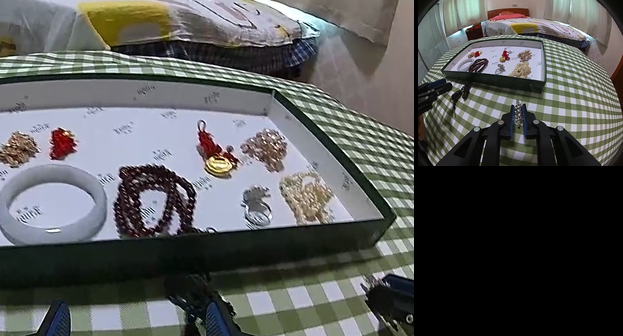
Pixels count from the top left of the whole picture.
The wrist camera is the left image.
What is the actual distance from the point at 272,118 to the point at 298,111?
0.04 m

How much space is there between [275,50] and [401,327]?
1204 millimetres

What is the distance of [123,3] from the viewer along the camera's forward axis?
1.812 feet

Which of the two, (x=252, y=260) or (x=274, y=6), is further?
(x=274, y=6)

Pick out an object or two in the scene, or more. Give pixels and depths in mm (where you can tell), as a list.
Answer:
- pale jade bangle [52, 204]
- bed [85, 12]: 477 mm
- dark green tray [54, 264]: 132 mm
- dark red bead string [158, 202]

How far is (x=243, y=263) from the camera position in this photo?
18.5cm

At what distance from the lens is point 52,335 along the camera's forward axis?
82 millimetres

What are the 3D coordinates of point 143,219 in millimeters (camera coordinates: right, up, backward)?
(-39, -32, -199)

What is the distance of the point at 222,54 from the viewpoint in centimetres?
90.1

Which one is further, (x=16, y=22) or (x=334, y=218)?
(x=16, y=22)

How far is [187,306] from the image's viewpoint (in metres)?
0.15

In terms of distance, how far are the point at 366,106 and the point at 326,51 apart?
35.1 centimetres

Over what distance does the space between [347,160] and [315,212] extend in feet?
0.23

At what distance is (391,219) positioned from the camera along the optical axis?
0.728 feet

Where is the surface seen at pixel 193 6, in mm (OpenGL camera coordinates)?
(-15, 474, -875)

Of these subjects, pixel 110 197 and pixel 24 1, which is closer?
pixel 110 197

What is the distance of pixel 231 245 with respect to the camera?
0.17 meters

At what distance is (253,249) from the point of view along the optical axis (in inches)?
6.97
